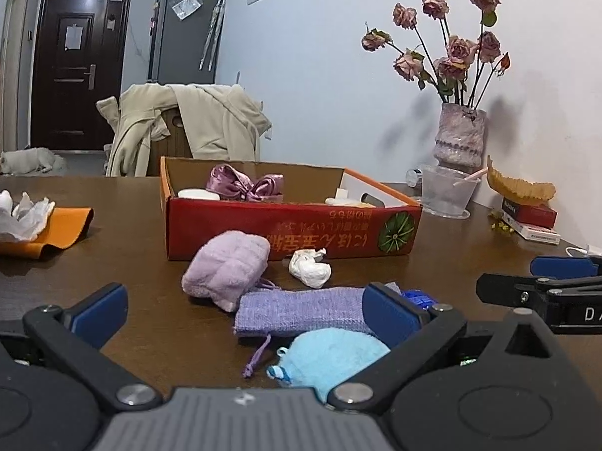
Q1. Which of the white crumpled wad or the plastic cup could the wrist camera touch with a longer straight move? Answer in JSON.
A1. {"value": "the plastic cup"}

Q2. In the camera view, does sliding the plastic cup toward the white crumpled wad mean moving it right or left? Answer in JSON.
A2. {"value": "left"}

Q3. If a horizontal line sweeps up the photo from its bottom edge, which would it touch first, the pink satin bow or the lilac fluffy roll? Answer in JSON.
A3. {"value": "the lilac fluffy roll"}

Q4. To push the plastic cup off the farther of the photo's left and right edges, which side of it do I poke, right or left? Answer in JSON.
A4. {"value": "right"}

